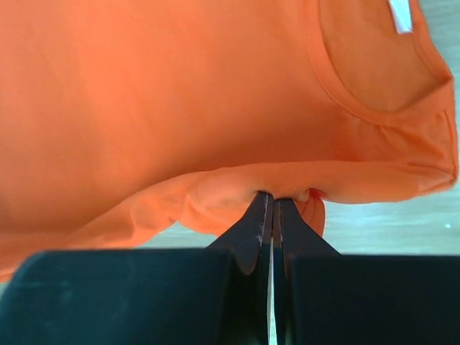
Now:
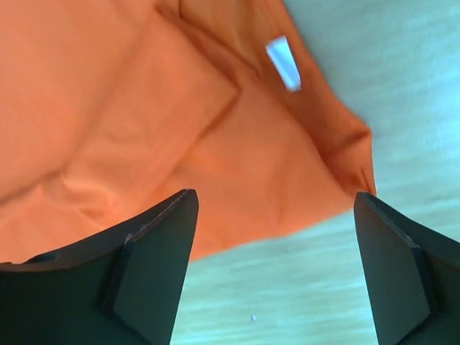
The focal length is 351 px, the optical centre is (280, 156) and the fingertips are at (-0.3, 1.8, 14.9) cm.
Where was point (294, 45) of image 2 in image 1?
[411, 0]
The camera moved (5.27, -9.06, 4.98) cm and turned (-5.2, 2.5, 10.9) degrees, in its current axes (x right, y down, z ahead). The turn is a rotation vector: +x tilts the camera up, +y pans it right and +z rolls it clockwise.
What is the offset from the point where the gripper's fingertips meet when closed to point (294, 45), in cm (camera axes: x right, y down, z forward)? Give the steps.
In image 1: (411, 0)
Lens distortion: small
With the camera's turn undone = (411, 0) rotated by (5.2, -2.5, -10.9) degrees = (364, -59)
Shift in y = -59 - 45 = -104 px
Pixels from centre = -59 - 156 = -215 px
Depth = (focal length * move down - pixels from centre * move ahead) / shift = (351 * (-9.06) - (-215) * 4.98) / (-104) = (-3180.06 - (-1070.7)) / (-104) = -2109.36 / (-104) = 20.3 cm
Right of the camera = (x - centre x) * depth / focal length = (294 - 280) * 20.3 / 351 = 0.8 cm
Down from the camera = (y - centre y) * depth / focal length = (45 - 156) * 20.3 / 351 = -6.4 cm
From the fingertips = (right, down, depth) - fingertips = (0.8, -6.4, 20.3) - (-0.3, 1.8, 14.9) = (1.1, -8.2, 5.4) cm
If I closed now, would that point be between the fingertips? no
